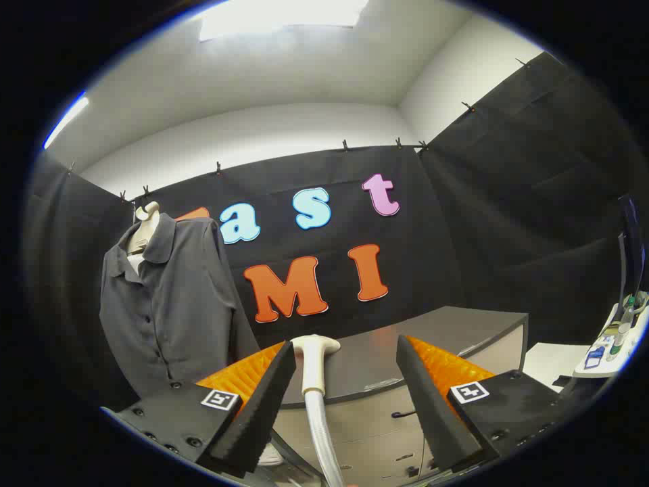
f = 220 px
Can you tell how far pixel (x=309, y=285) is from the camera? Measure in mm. 1092 mm
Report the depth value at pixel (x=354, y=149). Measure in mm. 1383 mm
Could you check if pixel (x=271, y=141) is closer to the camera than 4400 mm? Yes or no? Yes
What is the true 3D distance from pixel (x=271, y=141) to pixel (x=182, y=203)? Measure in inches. 51.2 in
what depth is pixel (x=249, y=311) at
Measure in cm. 102.6 cm
